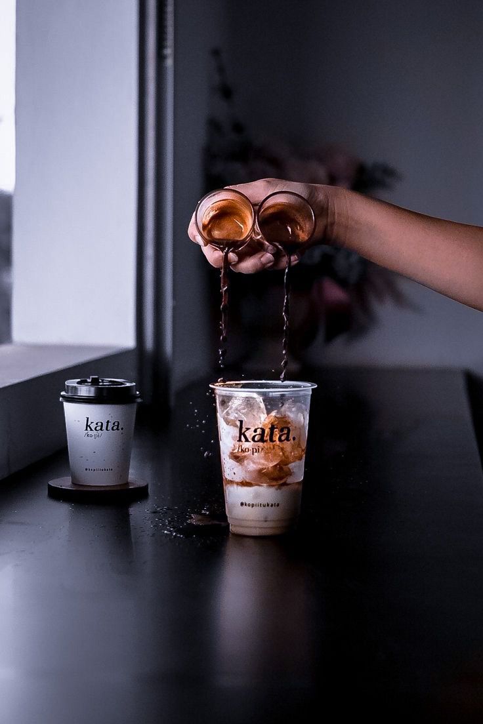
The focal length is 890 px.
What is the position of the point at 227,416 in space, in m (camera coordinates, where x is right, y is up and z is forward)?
(-0.01, -0.06, 0.89)

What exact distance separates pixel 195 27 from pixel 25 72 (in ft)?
2.13

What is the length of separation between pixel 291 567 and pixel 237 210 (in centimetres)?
41

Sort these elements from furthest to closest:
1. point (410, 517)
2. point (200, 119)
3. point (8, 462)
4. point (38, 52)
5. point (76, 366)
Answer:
point (200, 119) → point (38, 52) → point (76, 366) → point (8, 462) → point (410, 517)

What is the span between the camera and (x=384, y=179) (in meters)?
2.68

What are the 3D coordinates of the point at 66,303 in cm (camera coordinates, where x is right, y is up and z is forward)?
(-40, 13, 201)

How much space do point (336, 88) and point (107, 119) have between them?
922 mm

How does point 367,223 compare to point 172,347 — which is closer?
point 367,223

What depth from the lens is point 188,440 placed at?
156 cm

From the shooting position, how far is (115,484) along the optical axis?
111 cm

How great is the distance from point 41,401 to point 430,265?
2.01 feet

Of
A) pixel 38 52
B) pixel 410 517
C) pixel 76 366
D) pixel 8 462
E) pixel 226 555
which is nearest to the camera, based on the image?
pixel 226 555

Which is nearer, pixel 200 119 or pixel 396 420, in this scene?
pixel 396 420

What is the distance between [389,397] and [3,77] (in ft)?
3.73

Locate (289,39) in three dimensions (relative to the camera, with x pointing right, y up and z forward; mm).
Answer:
(146, 977, 2689)

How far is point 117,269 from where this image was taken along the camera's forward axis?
2021mm

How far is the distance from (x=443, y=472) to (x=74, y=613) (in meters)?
0.73

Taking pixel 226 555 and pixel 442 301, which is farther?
pixel 442 301

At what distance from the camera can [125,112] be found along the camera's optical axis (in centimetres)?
203

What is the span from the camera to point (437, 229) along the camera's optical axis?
1237mm

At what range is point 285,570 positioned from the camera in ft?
2.62

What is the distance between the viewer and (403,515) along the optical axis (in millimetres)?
1018

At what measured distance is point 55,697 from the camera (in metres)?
0.53
